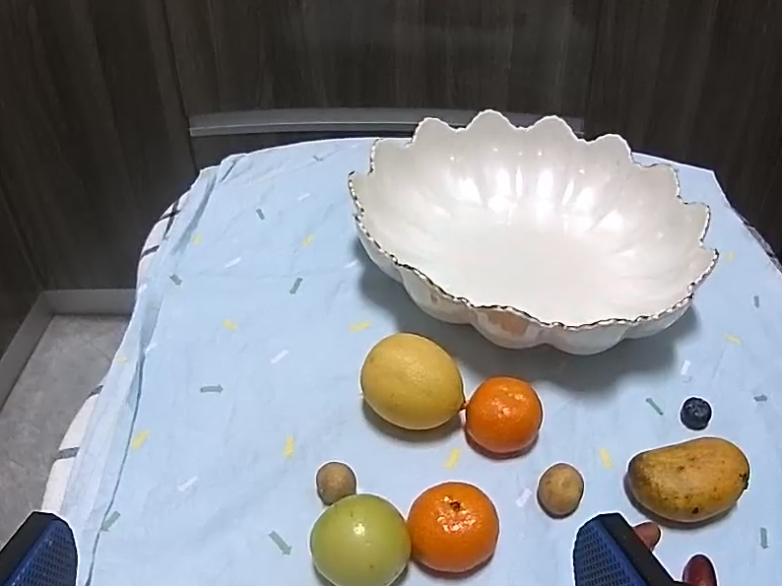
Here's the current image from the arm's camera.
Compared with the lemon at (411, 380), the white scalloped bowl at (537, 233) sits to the right in the photo.
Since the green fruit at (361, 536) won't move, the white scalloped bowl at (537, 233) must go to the left in the image to meet it.
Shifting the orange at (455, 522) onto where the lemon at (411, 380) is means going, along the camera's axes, 2 cm left, 7 cm up and 6 cm forward.
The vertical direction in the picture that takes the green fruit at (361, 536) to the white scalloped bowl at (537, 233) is up.
